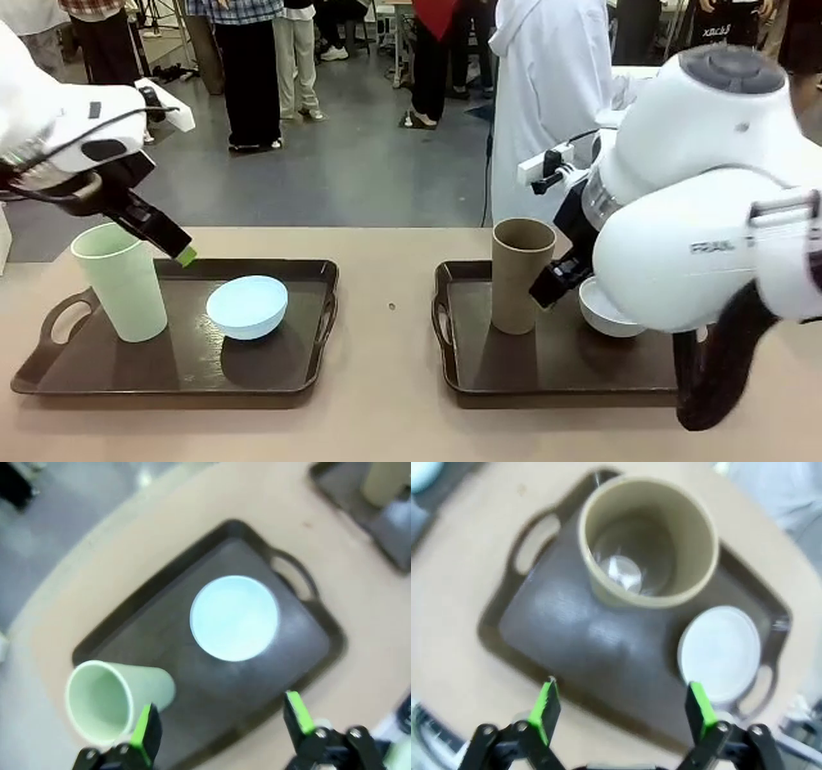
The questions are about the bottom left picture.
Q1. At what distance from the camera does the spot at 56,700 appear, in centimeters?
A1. 40.0 centimeters

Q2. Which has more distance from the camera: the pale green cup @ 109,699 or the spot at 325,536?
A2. the spot at 325,536

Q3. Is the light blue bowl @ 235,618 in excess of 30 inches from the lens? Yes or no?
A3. no

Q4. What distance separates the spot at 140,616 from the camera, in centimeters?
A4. 38.7 centimeters

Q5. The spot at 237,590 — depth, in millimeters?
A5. 311 millimeters

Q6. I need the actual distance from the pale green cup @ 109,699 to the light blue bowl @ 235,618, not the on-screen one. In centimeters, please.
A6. 20.1 centimeters

